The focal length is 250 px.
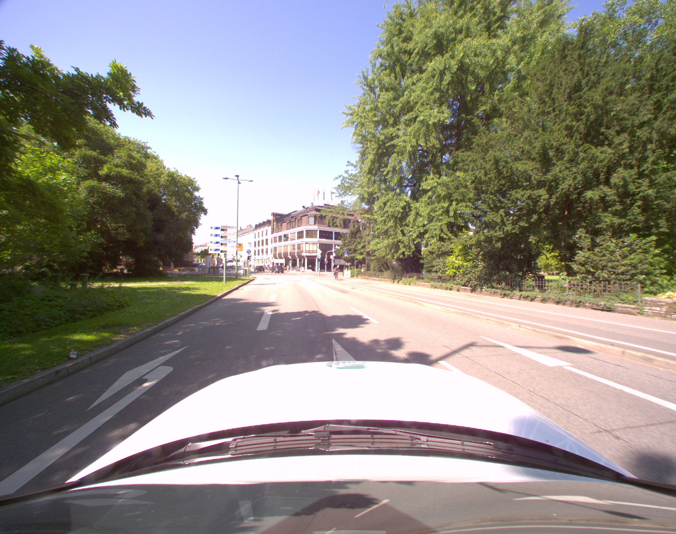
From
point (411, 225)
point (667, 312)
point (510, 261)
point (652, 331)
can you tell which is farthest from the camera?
point (411, 225)

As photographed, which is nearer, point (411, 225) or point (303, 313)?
point (303, 313)

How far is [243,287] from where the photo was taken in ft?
66.4

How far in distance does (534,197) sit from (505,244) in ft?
12.1

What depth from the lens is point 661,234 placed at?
9988 mm

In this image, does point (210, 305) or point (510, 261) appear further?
point (510, 261)

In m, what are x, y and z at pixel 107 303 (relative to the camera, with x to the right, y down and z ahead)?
(-6.90, 1.10, 7.43)

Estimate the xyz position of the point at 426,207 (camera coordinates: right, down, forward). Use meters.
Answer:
(5.89, -4.02, 17.87)

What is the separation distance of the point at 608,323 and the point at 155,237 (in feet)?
96.8

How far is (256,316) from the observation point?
8173mm

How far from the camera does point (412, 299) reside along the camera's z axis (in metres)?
11.8

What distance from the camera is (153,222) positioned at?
24788 mm

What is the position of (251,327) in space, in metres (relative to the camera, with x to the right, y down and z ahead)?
(-2.38, 1.59, 6.62)

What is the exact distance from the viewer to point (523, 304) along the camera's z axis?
10124mm

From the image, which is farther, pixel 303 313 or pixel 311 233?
pixel 311 233

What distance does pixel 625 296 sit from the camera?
26.8 ft

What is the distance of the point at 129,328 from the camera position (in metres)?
5.91

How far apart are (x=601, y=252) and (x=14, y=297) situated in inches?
703

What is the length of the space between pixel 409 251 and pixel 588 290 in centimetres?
1160

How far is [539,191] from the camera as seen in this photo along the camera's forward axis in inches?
375

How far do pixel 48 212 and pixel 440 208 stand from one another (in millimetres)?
18542

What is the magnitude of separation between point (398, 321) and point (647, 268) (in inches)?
344

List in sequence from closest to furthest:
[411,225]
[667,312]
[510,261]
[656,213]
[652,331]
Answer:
[652,331] < [667,312] < [656,213] < [510,261] < [411,225]
